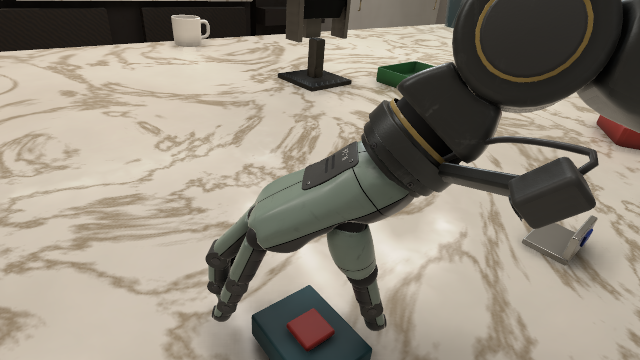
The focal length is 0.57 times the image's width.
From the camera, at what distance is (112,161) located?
542 millimetres

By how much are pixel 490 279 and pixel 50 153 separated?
0.612m

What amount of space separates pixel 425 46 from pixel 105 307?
155.6cm

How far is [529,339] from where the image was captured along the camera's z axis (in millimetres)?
329

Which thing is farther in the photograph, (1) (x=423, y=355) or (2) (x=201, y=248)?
(2) (x=201, y=248)

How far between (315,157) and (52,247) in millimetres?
362

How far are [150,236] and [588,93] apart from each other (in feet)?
1.320

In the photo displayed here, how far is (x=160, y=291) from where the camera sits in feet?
1.126

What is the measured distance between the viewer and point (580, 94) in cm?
20.5

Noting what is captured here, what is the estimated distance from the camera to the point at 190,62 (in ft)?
3.463

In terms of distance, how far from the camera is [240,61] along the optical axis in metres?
1.110

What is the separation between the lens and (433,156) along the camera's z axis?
0.665ft

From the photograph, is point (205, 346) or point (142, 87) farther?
point (142, 87)

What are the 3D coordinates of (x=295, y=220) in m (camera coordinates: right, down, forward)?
(-0.015, 0.024, 0.225)

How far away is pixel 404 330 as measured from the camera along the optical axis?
327 millimetres

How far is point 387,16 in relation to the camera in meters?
3.175

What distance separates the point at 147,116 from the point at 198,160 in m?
0.210

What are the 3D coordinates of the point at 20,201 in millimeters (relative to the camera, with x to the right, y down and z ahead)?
(-356, 26, 443)

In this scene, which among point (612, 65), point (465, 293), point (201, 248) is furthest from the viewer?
point (201, 248)

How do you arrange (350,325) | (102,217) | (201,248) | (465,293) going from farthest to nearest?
1. (102,217)
2. (201,248)
3. (465,293)
4. (350,325)

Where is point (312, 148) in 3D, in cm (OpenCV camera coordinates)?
(-1.3, -5.3, 63.1)

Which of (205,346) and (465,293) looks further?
(465,293)

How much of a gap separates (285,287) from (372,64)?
996mm
